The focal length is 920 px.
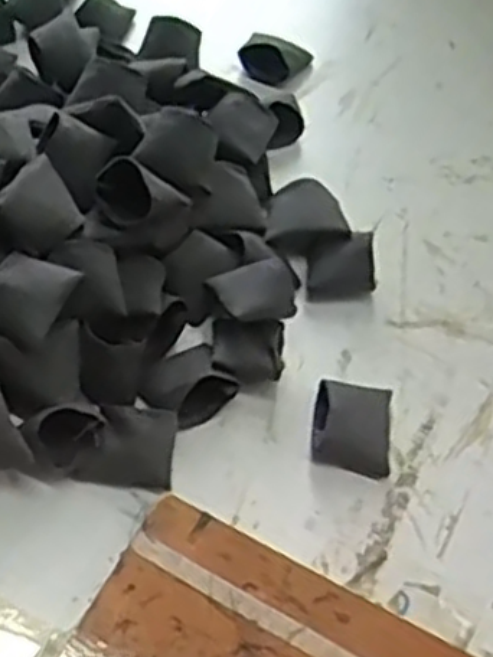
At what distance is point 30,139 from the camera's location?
46.6 cm

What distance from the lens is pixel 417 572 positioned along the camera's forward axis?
40.6 centimetres

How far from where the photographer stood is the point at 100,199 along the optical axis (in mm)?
440

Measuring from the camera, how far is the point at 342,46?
24.59 inches

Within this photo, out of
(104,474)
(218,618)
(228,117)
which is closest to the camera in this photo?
(218,618)

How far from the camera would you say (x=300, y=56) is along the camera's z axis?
591mm

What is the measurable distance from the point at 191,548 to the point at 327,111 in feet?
0.98

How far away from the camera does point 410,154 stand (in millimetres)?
555

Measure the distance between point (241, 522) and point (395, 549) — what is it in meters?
0.07

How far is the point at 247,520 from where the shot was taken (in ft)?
1.35

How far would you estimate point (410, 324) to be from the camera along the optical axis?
0.49m

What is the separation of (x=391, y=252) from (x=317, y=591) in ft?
0.66

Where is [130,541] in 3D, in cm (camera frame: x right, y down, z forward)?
(-5.0, 9.1, 39.2)

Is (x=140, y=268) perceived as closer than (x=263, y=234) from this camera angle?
Yes

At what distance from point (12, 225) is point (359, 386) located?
0.18 meters

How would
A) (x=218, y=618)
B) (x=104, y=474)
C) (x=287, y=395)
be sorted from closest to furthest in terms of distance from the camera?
(x=218, y=618), (x=104, y=474), (x=287, y=395)

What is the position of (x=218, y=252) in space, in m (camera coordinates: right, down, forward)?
(-0.015, -0.039, 0.475)

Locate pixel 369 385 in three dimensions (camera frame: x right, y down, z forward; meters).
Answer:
(0.060, 0.028, 0.459)

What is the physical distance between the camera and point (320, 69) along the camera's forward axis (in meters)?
0.60

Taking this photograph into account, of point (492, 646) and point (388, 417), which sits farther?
point (388, 417)

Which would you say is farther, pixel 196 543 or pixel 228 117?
pixel 228 117

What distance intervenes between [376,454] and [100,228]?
16.8 cm

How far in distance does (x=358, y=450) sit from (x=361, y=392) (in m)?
0.04
